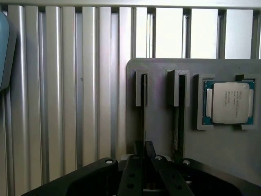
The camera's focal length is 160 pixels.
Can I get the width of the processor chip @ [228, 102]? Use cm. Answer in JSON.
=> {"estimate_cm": 3.8}
